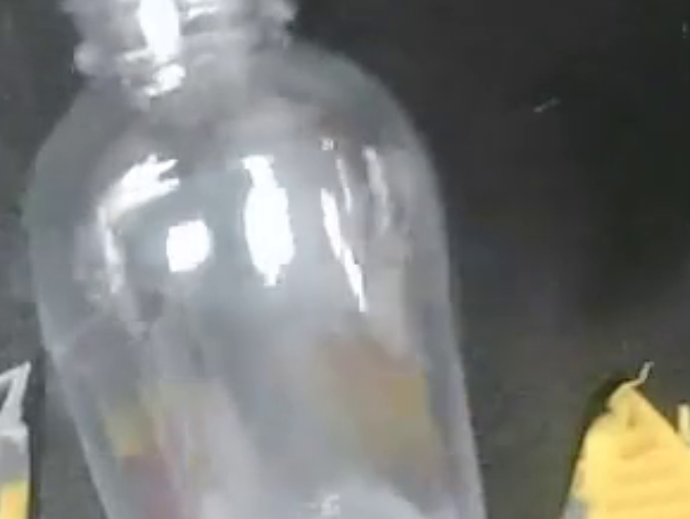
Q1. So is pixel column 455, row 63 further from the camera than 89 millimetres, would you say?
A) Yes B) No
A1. A) Yes

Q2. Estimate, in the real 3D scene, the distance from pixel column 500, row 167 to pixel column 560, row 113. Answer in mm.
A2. 9 millimetres

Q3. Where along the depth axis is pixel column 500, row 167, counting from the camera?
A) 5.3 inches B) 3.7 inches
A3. A) 5.3 inches

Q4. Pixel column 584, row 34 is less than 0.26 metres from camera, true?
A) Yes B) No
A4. A) Yes

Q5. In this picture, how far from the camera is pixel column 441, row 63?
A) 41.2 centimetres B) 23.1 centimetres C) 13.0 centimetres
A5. C) 13.0 centimetres

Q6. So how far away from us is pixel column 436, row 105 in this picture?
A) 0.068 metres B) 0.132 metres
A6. B) 0.132 metres

